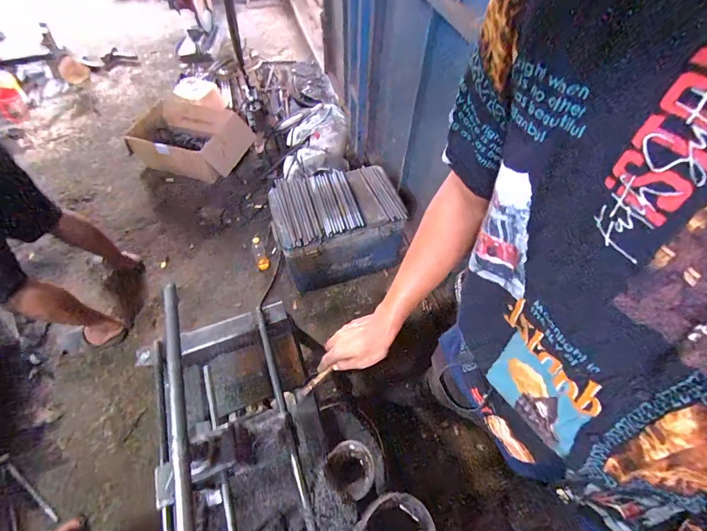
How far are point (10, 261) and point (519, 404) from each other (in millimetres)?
1782

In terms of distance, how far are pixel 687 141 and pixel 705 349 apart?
0.388 feet

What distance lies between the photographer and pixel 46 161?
210.5 cm

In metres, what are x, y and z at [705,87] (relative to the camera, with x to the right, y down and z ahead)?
(0.157, -0.079, 0.152)

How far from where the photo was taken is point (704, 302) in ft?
0.61

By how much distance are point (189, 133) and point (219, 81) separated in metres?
0.70

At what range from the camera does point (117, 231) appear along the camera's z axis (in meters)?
1.77

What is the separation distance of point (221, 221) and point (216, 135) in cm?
54.1

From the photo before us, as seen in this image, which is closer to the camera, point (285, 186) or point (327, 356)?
point (327, 356)

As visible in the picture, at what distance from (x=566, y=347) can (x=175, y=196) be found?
76.65 inches

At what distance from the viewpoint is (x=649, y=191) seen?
0.18 meters

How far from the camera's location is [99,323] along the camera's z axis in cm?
134.1

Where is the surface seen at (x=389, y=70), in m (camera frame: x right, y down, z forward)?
(0.155, -0.880, 1.495)

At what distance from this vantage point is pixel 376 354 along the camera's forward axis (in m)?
0.53

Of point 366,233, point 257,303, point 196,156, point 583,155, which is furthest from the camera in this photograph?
point 196,156

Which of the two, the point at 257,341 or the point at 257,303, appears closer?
the point at 257,341

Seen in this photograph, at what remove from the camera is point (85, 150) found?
221.3 cm

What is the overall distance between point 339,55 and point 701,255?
8.701ft

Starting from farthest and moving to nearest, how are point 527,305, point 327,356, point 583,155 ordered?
point 327,356 > point 527,305 > point 583,155

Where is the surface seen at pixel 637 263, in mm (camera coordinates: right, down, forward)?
(163, -2, 200)

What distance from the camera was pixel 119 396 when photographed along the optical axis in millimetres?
1299

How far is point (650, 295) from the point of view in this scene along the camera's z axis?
0.675 ft
